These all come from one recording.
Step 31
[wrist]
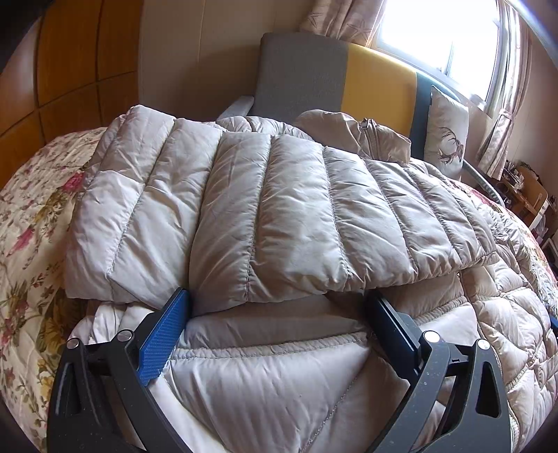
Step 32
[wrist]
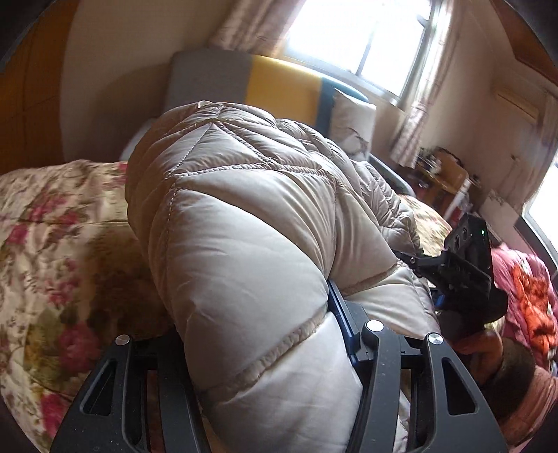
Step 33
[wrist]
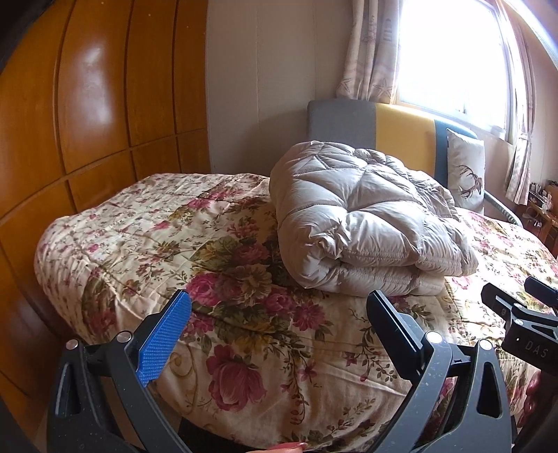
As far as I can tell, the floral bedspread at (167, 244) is thirty-six centimetres from the camera.
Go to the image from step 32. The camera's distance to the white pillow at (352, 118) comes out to ninety-five centimetres.
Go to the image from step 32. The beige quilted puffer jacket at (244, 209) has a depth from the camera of eight centimetres.
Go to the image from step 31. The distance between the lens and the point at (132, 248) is nine centimetres.
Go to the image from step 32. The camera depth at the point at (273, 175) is ten centimetres.
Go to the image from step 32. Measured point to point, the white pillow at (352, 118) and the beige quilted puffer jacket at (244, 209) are one hundred eleven centimetres apart.
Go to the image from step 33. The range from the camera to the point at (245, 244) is thirty-six centimetres.
